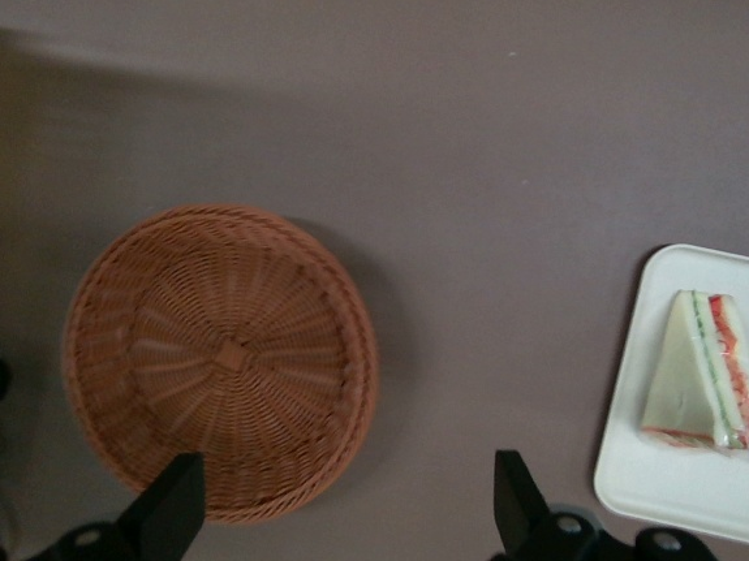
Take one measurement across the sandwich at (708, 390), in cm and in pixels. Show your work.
Physical span ≈ 14.2 cm
Edges: (700, 447), (723, 294)
Span in pixels = sqrt((723 - 700)^2 + (447 - 294)^2) = 155 px
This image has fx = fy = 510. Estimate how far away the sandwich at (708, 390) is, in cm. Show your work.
Distance = focal length * physical span / span in pixels = 510 * 14.2 / 155 = 46.7 cm
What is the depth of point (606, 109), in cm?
47.9
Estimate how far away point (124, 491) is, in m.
0.520
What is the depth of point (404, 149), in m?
0.492
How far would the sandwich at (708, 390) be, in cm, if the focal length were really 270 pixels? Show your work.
Distance = focal length * physical span / span in pixels = 270 * 14.2 / 155 = 24.7 cm
